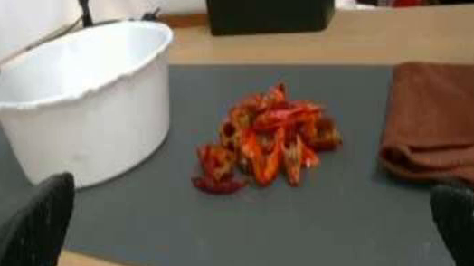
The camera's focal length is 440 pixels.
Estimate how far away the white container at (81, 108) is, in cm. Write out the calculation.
True span ≈ 18.9 cm
Endpoints: (8, 138), (167, 74)
Apparent span = √((167 - 8)² + (138 - 74)²) = 171 px
Depth = focal length × true span / apparent span = 440 × 18.9 / 171 = 48.6 cm
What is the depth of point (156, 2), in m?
1.00
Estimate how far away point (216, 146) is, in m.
0.49
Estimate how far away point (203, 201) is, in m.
0.45
